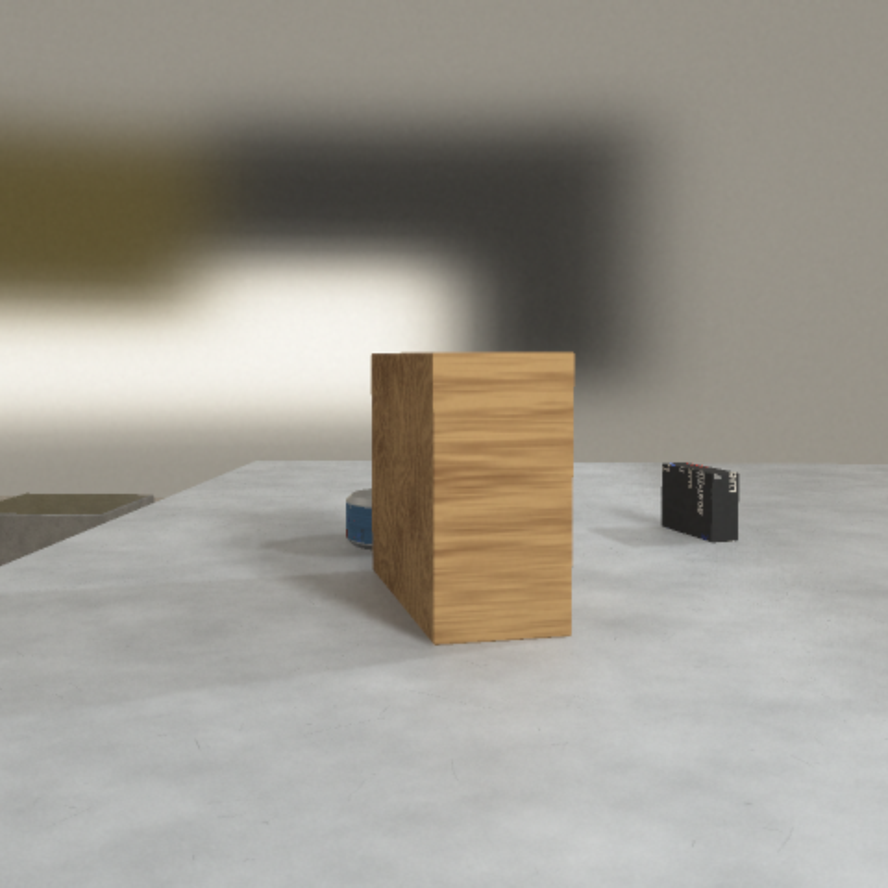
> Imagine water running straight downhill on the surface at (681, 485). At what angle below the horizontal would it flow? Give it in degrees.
Roughly 90°
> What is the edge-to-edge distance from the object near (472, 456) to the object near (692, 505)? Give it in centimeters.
Roughly 18.7 cm
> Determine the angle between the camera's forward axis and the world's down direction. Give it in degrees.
Roughly 85°
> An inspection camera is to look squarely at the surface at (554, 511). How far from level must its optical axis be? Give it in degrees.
Roughly 0°
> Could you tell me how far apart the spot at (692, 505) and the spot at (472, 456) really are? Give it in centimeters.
Roughly 33.5 cm
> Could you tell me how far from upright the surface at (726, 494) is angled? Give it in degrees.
Roughly 0°
